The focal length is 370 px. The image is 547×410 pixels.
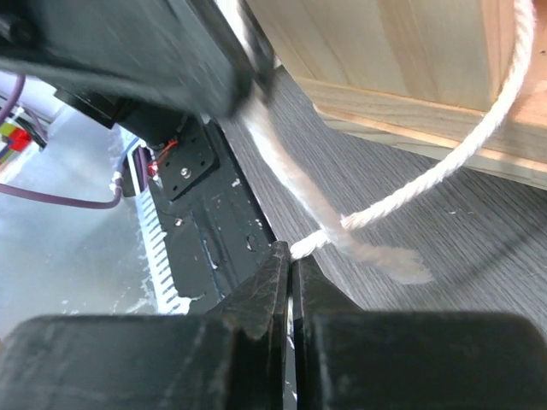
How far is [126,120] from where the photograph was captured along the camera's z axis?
388 mm

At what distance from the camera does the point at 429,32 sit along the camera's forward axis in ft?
0.33

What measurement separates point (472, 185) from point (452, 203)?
0.055ft

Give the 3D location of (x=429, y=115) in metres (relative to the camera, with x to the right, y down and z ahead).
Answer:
(0.060, -0.035, 0.139)

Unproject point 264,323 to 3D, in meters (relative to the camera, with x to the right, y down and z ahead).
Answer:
(-0.002, 0.023, 0.070)

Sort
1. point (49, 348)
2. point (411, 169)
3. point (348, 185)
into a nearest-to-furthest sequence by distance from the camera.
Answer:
point (49, 348)
point (411, 169)
point (348, 185)

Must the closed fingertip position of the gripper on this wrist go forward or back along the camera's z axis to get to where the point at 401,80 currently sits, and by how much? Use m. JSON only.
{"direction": "back", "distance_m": 0.019}

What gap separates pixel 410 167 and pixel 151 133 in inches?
11.04

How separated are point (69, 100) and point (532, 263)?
0.38 m

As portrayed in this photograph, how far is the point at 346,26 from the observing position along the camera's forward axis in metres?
0.12

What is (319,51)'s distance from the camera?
0.472 ft

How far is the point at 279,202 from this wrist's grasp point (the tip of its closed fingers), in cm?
17.0

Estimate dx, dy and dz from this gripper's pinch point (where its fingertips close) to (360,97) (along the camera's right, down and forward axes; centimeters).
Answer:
(3.1, -6.7, 1.0)

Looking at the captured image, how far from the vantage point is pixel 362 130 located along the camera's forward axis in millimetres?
181

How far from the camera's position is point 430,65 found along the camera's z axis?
113mm

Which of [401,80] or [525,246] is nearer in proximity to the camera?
[401,80]

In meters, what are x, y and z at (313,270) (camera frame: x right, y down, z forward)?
(0.013, 0.020, 0.115)

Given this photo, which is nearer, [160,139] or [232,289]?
[232,289]

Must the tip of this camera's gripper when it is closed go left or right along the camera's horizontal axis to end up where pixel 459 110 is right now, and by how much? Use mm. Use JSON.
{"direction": "right", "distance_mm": 58}

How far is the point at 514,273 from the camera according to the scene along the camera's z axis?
0.652ft

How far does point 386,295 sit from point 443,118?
0.14m

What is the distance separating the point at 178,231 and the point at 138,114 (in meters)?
0.13

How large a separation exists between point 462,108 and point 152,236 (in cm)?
33.7

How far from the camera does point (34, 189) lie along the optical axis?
614mm

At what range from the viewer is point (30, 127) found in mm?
675

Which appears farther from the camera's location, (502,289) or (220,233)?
(220,233)

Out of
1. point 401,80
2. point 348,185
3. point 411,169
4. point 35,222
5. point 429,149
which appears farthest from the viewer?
point 35,222
